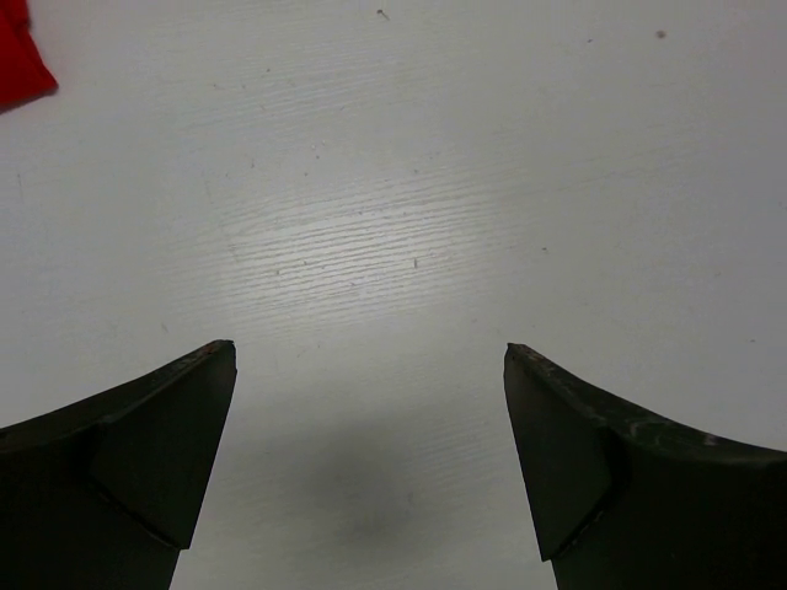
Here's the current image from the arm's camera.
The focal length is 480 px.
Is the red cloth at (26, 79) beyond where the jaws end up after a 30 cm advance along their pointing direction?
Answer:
no
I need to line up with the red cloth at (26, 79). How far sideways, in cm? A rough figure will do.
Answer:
22 cm left
